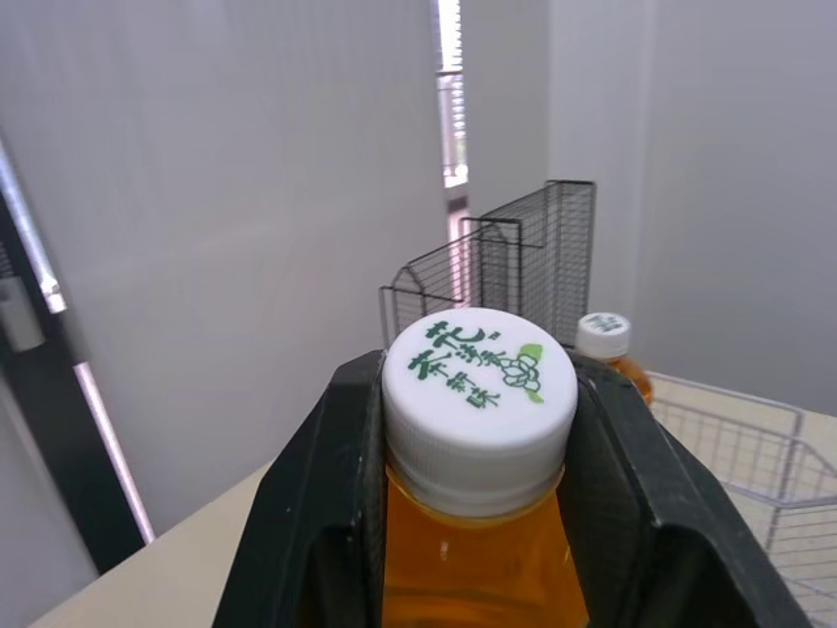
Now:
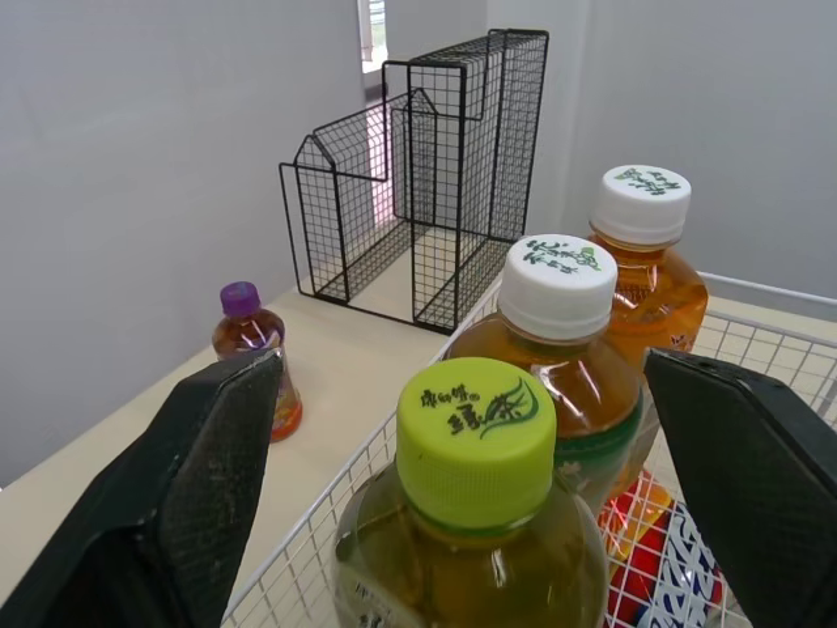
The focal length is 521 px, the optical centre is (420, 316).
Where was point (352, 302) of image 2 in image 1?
hidden
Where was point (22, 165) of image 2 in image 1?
[205, 296]
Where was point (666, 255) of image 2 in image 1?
[623, 364]
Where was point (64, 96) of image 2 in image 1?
[236, 248]
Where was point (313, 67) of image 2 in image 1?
[408, 211]
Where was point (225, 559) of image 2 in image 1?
on the gripper
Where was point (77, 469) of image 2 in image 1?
[229, 521]
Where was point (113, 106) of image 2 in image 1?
[265, 252]
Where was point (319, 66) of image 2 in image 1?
[413, 210]
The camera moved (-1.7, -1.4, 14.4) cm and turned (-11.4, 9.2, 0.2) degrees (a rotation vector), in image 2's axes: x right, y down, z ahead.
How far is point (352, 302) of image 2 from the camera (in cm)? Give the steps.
Same point in image 1: hidden, so can't triangulate
Estimated depth ≈ 64.7 cm
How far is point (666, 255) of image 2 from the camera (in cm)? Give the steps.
Same point in image 1: (623, 364)
Lens distortion: small
Without the rotation = (623, 364) rotated by (11.4, -9.2, -0.2) degrees = (532, 259)
Parallax in x = 532 − 666 = -134 px
Pixels from centre = 532 − 420 = 112 px
Depth = (focal length × move right − pixels from centre × move ahead) / parallax = (521 × (-1.7) − 112 × 14.4) / (-134) = (-885.7 − 1612.8) / (-134) = -2498.5 / (-134) = 18.6 cm
